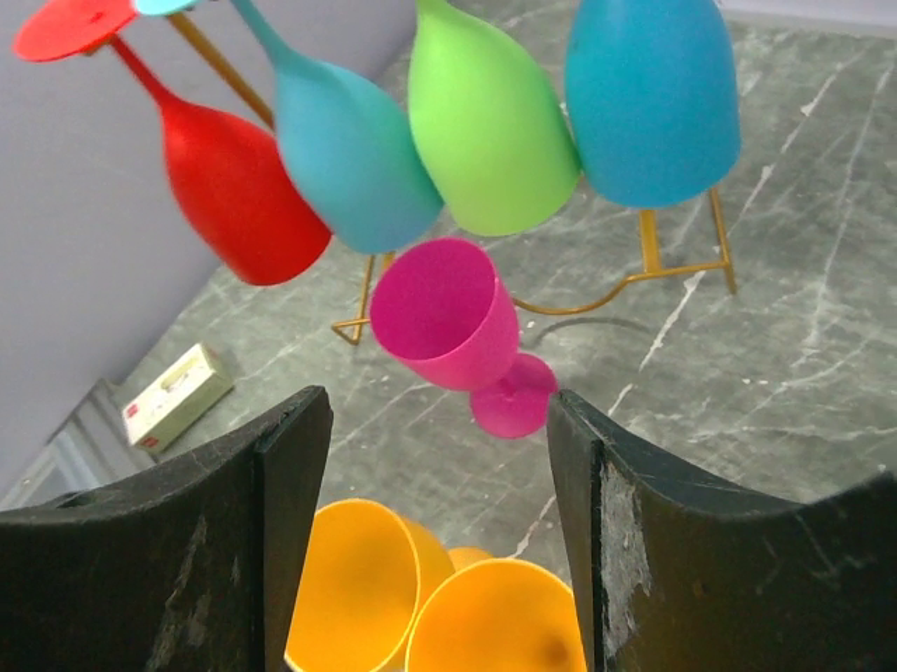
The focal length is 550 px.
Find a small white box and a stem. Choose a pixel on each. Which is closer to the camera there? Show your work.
Small white box: pixel (194, 381), depth: about 55.8 cm
Stem: pixel (150, 83), depth: about 27.8 cm
Depths: 27.8 < 55.8
Closer to the camera: stem
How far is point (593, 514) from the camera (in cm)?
10.1
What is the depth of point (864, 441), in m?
0.351
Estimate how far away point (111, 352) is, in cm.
65.9
